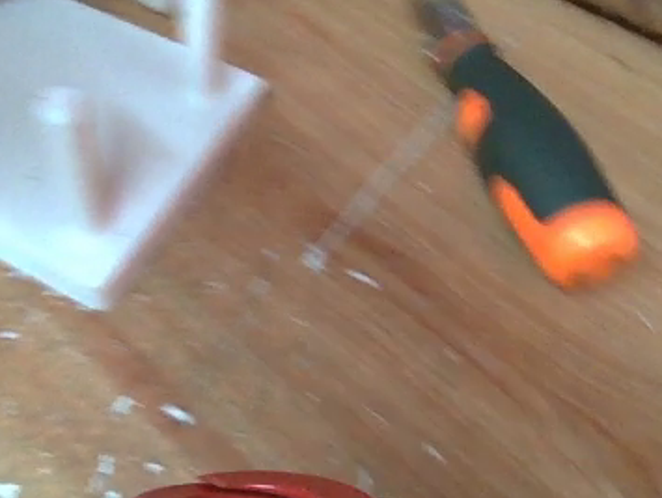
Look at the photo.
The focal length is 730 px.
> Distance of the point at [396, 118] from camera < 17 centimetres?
no
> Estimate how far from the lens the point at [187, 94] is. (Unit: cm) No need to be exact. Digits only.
29
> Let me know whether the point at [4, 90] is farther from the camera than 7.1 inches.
yes
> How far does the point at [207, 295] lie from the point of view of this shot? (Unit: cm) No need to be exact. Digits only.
26
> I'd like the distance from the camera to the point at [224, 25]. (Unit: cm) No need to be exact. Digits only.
34
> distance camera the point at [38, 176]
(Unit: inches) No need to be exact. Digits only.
10
